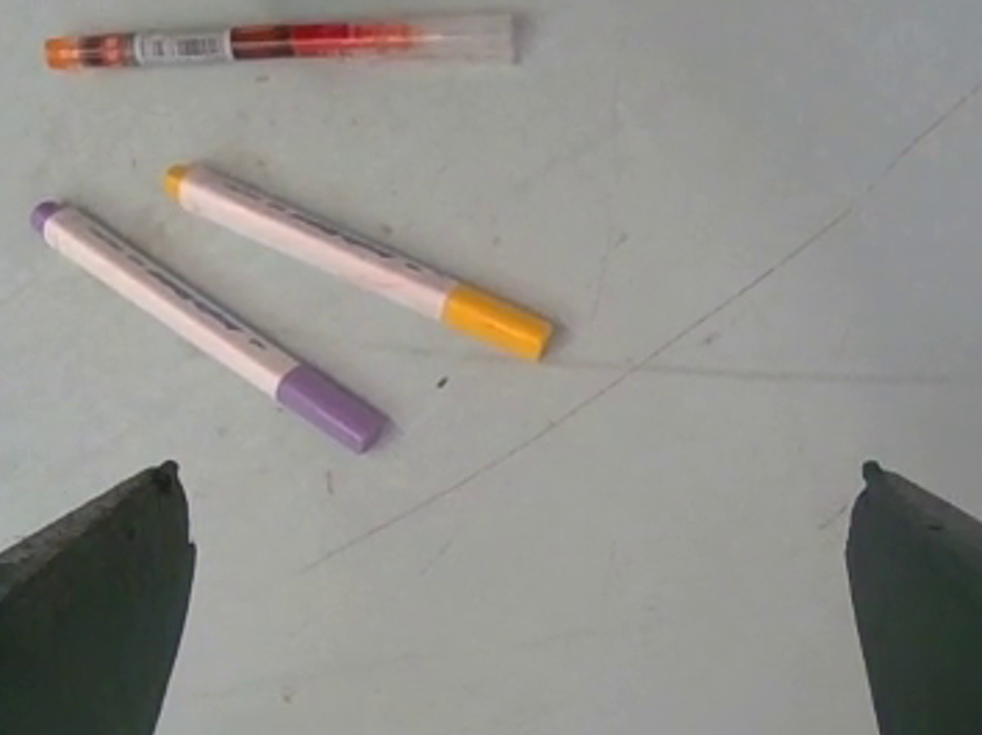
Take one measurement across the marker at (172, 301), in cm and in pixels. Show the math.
Actual size ≈ 12.2 cm
Endpoints: (36, 209), (376, 439)
Size in the image = √((376 − 36)² + (439 − 209)²) = 410 px
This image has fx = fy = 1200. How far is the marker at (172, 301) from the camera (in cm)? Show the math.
Depth = focal length × actual size / size in the image = 1200 × 12.2 / 410 = 35.7 cm
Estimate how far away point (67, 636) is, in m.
0.107
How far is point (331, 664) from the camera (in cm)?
34.9
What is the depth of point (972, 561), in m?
0.109
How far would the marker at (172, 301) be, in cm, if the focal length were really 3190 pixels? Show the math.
Depth = focal length × actual size / size in the image = 3190 × 12.2 / 410 = 94.9 cm
